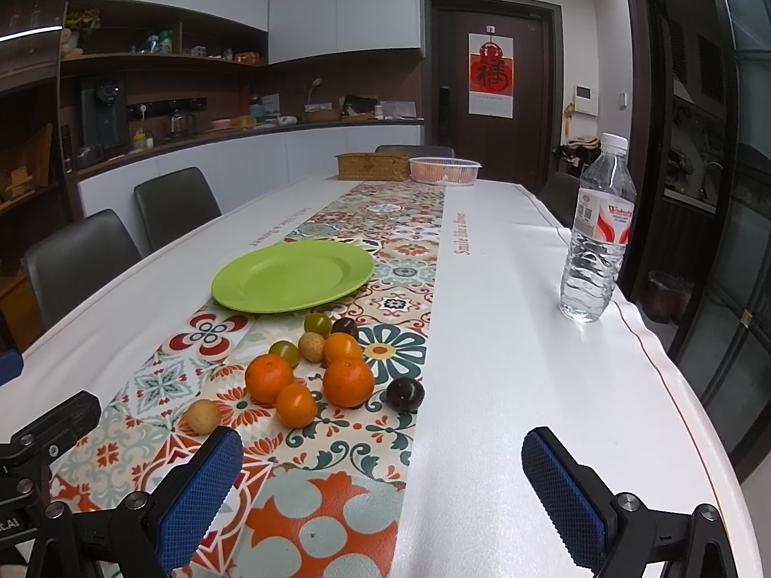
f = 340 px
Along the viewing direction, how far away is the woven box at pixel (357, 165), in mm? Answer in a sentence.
The picture puts the woven box at pixel (357, 165) at a depth of 1120 millimetres.
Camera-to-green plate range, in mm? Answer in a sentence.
From the viewpoint of this photo, the green plate is 452 millimetres away.
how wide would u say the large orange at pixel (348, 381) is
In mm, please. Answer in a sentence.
Measured across, the large orange at pixel (348, 381) comes to 38 millimetres.
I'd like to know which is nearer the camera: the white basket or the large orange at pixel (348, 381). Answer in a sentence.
For the white basket versus the large orange at pixel (348, 381), closer to the camera is the large orange.
